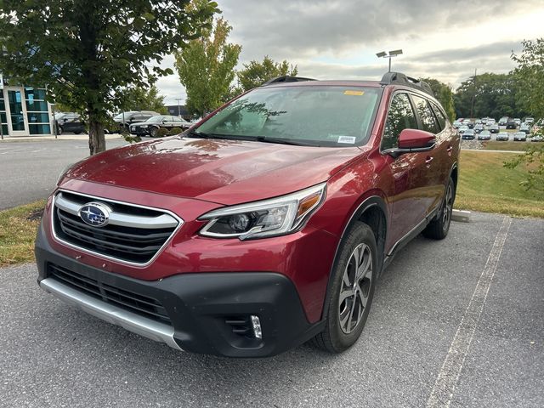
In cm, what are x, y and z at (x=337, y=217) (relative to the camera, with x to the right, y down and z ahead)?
(37, 7, 236)

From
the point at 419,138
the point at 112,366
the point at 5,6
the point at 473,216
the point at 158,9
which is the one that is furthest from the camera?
the point at 473,216

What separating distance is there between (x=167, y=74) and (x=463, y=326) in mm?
5015

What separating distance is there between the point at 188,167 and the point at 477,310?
256 cm

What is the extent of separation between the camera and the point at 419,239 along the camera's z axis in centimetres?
535

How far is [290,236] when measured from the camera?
2094 mm

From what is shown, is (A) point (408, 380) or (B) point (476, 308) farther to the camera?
(B) point (476, 308)

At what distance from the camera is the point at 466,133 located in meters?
60.8

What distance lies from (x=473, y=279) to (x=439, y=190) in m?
1.01

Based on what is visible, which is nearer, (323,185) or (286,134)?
(323,185)

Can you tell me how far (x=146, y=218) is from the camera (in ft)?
6.98

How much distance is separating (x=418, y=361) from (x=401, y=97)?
7.43 feet

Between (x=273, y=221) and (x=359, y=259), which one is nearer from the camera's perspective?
(x=273, y=221)

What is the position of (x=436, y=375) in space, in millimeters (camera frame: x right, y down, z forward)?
(983, 1024, 2531)

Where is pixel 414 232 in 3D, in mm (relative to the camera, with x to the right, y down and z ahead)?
(1326, 265, 3943)

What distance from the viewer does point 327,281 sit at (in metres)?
2.31

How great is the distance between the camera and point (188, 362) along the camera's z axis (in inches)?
102

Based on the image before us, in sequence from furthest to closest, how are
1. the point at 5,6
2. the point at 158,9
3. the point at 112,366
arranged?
the point at 158,9, the point at 5,6, the point at 112,366

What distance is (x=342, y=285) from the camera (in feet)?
8.30

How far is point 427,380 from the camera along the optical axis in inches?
97.7

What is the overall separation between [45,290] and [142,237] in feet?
3.08

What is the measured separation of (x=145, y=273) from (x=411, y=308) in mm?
2243

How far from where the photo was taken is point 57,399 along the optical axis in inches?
88.1
